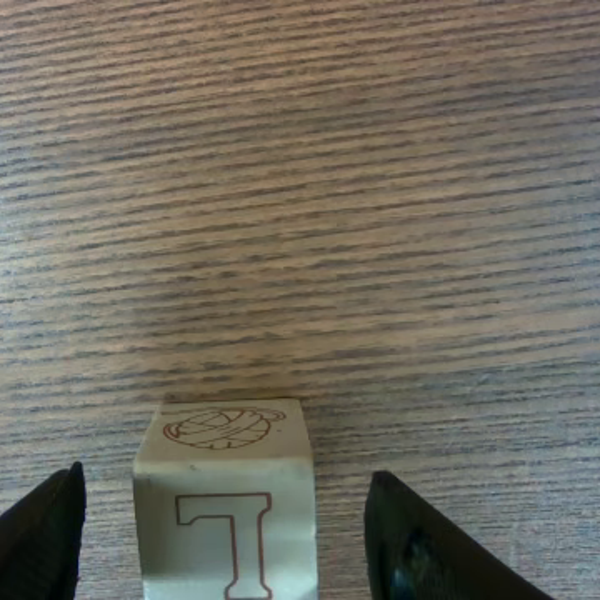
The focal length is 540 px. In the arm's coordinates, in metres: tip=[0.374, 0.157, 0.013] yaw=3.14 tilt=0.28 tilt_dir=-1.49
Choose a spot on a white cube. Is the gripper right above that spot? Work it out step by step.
White cube: pixel (224, 469)
Where the gripper would land: (223, 497)
Gap right in the image ≈ 0.000 m
Gap up in the image ≈ 0.009 m
Image right, in the arm's axes = (cos(yaw), sin(yaw)) = (cos(3.14), sin(3.14)) = (-1.000, 0.002)
Image up, in the arm's axes = (-sin(yaw), cos(yaw)) = (-0.002, -1.000)
Move = gap right × image right + gap up × image up = 0.000 × (-1.000, 0.002) + 0.009 × (-0.002, -1.000) = (0.000, -0.009) m
Goal = tip + move = (0.374, 0.157) + (0.000, -0.009) = (0.374, 0.148) m
Length of the move = √(0.000² + (-0.009)²) = 0.009 m
Lined up (within 0.02 m)? 0.009 < 0.02, so yes
